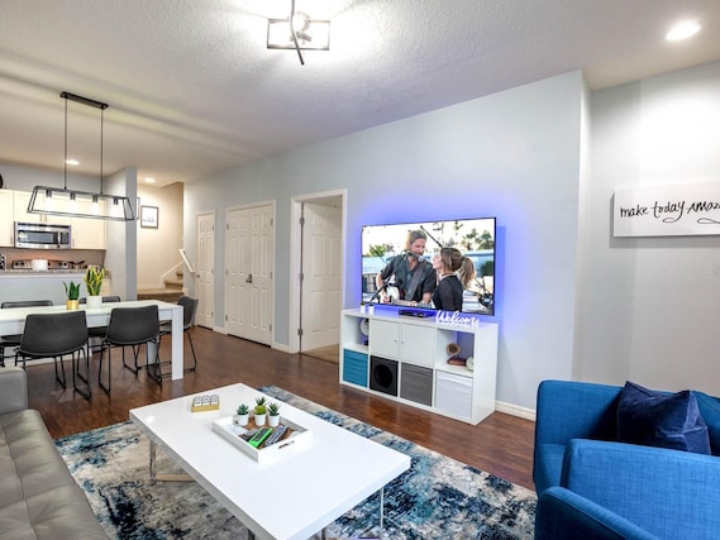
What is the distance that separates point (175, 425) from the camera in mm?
1958

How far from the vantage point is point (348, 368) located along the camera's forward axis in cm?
396

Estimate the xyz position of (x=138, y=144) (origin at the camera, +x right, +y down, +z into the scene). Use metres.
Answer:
(-2.80, -1.59, 4.91)

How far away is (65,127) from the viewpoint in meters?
4.30

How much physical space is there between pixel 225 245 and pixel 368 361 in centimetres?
377

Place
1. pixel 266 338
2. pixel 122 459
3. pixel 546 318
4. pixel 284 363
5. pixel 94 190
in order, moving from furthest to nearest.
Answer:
pixel 94 190 > pixel 266 338 > pixel 284 363 > pixel 546 318 > pixel 122 459

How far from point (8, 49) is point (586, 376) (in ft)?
16.7

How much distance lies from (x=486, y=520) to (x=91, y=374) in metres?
4.08

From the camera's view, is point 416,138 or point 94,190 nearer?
point 416,138

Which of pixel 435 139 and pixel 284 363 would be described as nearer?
pixel 435 139

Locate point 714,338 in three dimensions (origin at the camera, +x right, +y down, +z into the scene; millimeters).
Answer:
(2584, 498, 2802)

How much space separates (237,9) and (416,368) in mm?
2898

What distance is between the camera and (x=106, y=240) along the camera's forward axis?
6707 millimetres

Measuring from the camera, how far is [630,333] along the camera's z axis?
10.3 feet

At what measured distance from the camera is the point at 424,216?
379 cm

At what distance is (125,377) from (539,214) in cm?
429

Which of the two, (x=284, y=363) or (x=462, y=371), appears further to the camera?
(x=284, y=363)

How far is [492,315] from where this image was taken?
327 cm

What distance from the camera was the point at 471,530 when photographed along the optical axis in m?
1.81

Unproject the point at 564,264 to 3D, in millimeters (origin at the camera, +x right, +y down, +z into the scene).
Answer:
(1579, -39, 2964)

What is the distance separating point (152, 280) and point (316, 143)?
17.5ft

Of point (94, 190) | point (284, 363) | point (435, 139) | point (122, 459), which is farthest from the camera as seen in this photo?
point (94, 190)

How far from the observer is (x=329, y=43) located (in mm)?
2493
